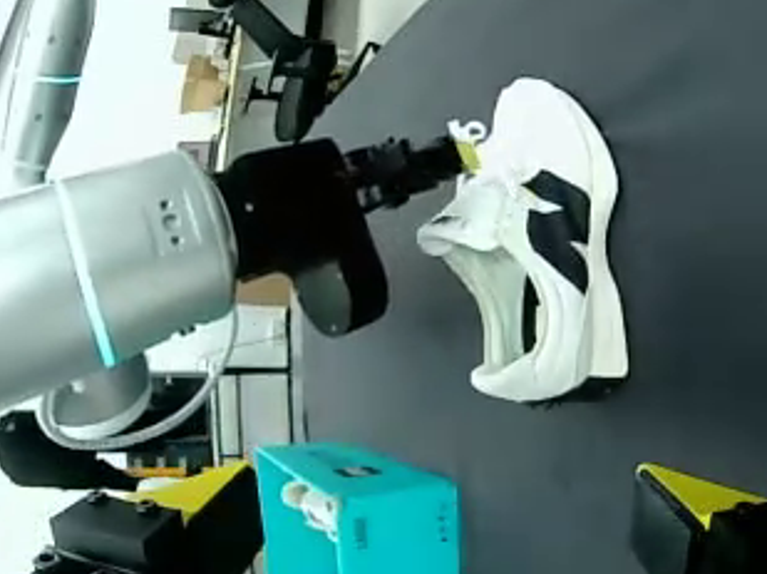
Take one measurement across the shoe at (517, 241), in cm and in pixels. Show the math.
True size ≈ 15.3 cm
Opposite edges: (421, 247), (607, 236)
Apparent size = √((607 - 421)² + (247 - 236)²) = 186 px
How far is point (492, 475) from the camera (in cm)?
53.8
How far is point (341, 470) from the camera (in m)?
0.66
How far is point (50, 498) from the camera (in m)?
2.38
